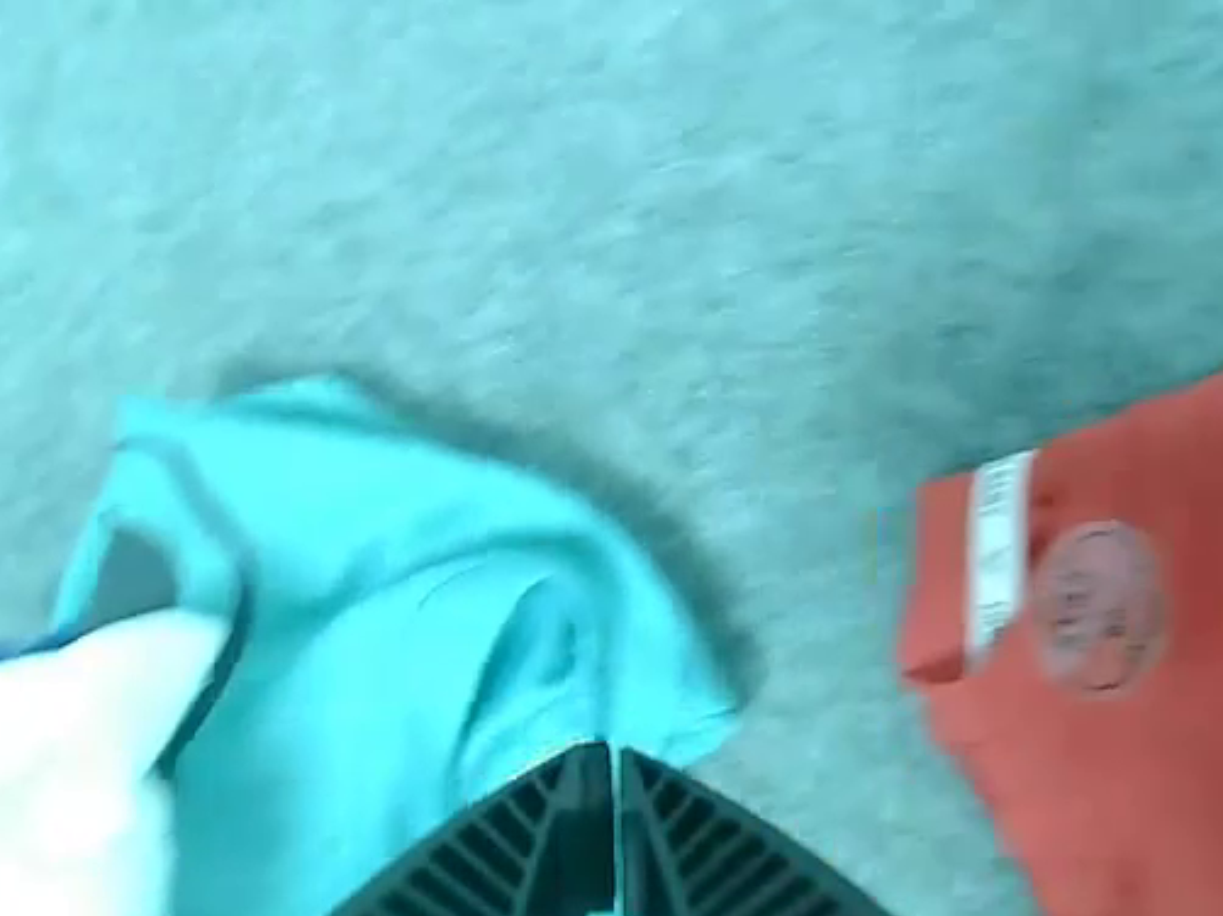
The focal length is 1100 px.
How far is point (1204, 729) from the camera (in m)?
0.229
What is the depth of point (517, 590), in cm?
24.1
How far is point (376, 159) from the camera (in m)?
0.310
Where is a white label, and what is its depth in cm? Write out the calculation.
Position in the image: (1002, 556)
Edges: (990, 648), (1002, 458)
Size in the image = sqrt((1002 - 990)^2 + (648 - 458)^2) = 190 px
True size ≈ 4.3 cm
Distance = focal length * true size / size in the image = 1100 * 4.3 / 190 = 24.9 cm
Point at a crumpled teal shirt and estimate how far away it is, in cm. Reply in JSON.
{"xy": [366, 661], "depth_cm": 23.9}
